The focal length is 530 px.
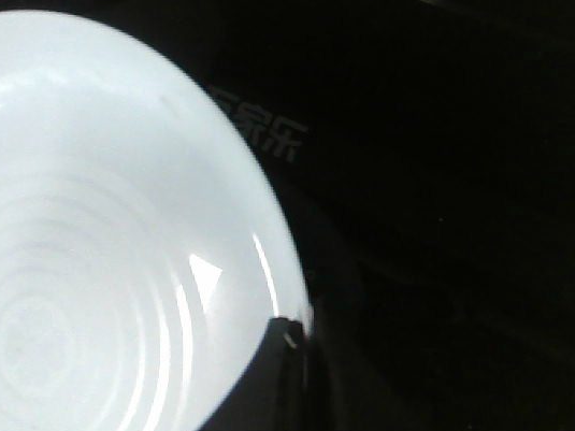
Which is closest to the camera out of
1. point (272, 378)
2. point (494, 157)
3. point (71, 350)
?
point (272, 378)

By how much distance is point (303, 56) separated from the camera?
20.1 centimetres

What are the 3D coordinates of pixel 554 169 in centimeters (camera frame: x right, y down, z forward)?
(8.8, -1.5, 17.5)

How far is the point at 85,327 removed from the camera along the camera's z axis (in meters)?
0.137

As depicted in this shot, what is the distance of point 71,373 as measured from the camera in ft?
0.452

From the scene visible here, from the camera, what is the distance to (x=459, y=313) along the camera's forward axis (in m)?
0.174

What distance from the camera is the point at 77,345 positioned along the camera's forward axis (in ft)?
0.451

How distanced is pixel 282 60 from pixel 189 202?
9.3 cm

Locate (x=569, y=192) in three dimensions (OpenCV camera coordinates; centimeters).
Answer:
(9.2, -0.7, 17.2)

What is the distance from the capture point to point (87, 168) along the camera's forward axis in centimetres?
14.0

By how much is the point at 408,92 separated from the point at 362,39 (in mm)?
27

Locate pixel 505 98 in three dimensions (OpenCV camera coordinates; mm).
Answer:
(75, -40, 182)

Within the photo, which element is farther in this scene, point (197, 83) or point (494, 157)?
point (197, 83)

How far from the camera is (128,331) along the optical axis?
136 mm

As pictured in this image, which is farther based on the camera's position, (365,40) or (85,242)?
(365,40)

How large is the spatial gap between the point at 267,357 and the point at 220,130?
5.7cm

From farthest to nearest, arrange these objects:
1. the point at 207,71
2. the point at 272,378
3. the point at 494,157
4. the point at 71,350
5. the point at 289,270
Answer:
the point at 207,71, the point at 494,157, the point at 71,350, the point at 289,270, the point at 272,378

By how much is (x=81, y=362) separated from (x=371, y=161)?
11.3cm

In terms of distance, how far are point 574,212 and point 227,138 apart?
118 mm

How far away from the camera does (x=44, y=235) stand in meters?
0.140

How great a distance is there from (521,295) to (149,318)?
116 millimetres

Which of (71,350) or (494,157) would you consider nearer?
(71,350)

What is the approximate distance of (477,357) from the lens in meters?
0.171
